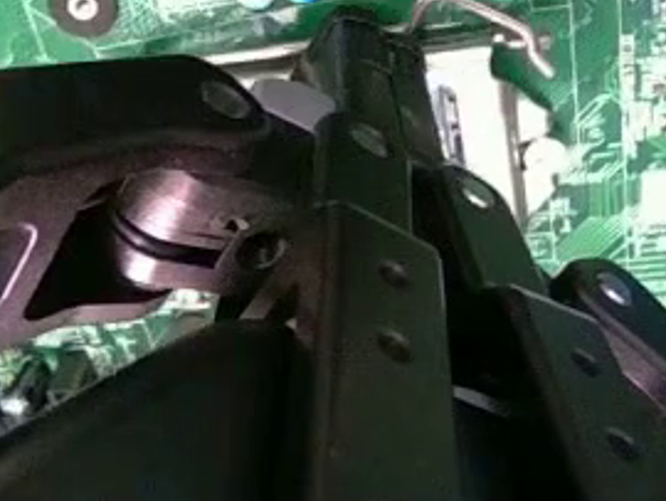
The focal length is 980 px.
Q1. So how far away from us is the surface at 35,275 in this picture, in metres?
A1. 0.100m

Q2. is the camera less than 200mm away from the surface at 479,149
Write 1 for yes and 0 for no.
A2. 1

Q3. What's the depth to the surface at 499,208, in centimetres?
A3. 12.7cm

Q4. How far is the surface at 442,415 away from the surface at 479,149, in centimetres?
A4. 9.1cm

